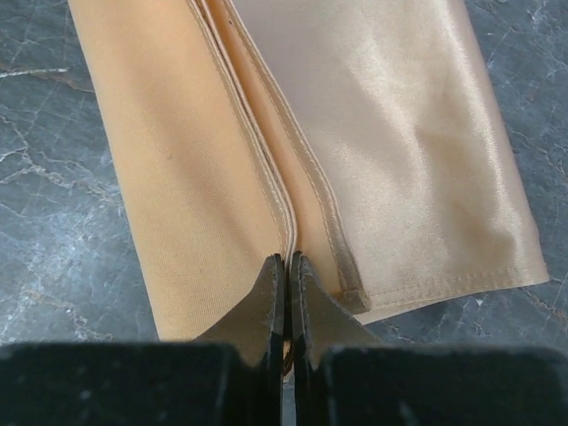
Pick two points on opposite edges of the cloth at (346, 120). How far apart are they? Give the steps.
Real size ≈ 15.9 cm
Edge pixels: (117, 173), (490, 88)
Size in pixels = √((490 − 117)² + (173 − 88)²) = 383 px
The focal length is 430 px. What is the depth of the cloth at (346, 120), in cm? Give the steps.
Distance from the camera = focal length × real size / size in pixels = 430 × 15.9 / 383 = 17.9 cm
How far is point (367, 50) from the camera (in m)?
0.188
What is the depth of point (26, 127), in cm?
17.1
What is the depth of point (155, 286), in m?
0.161
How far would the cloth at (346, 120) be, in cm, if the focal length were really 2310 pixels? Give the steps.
Distance from the camera = focal length × real size / size in pixels = 2310 × 15.9 / 383 = 95.9 cm
